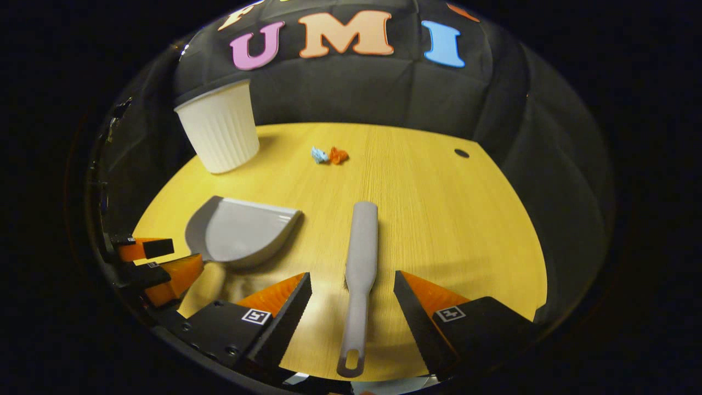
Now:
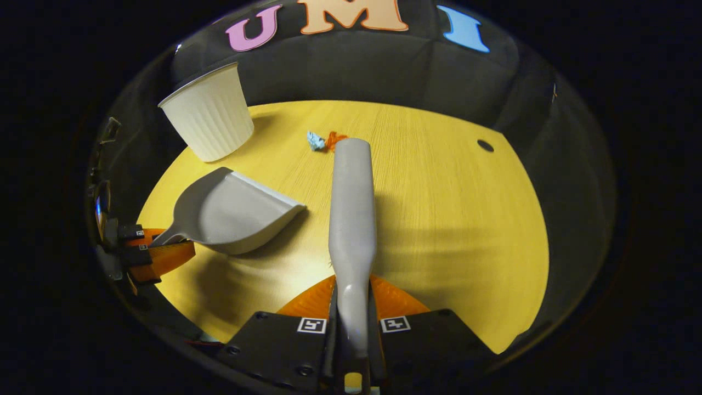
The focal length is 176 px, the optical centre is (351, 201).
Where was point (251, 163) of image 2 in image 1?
[261, 174]
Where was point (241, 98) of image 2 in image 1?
[249, 115]
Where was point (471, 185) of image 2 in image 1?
[457, 183]
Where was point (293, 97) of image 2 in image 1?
[290, 121]
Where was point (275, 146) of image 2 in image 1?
[281, 160]
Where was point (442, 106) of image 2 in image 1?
[423, 124]
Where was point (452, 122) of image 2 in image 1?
[433, 136]
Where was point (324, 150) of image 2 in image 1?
[328, 162]
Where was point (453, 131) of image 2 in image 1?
[435, 143]
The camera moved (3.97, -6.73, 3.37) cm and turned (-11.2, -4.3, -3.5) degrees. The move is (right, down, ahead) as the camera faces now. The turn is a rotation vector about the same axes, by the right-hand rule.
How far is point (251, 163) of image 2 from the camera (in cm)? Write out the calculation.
In image 1: (261, 174)
Lens distortion: too large to triangulate
Depth ≈ 35.5 cm
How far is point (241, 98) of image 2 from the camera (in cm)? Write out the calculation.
In image 1: (249, 115)
Lens distortion: too large to triangulate
Depth ≈ 30.8 cm
